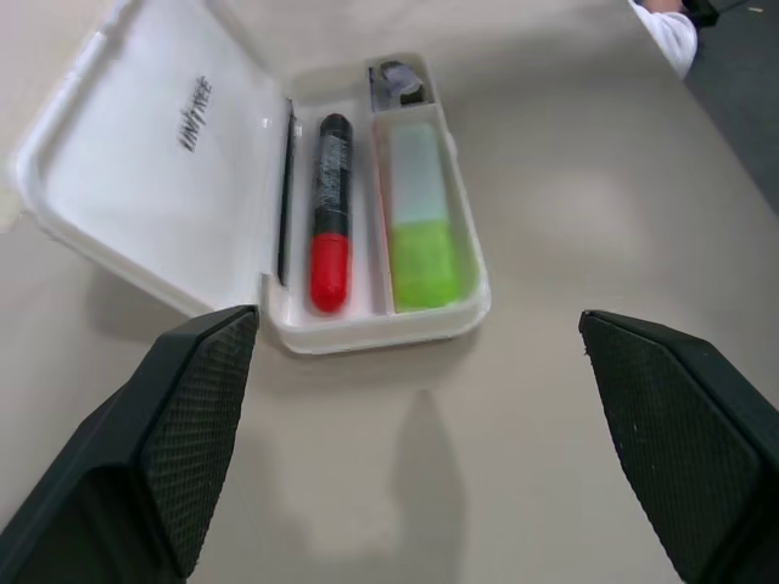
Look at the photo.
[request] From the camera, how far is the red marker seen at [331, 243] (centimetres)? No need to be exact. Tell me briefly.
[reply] Somewhere near 20 centimeters.
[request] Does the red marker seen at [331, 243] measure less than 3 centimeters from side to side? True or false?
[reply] True.
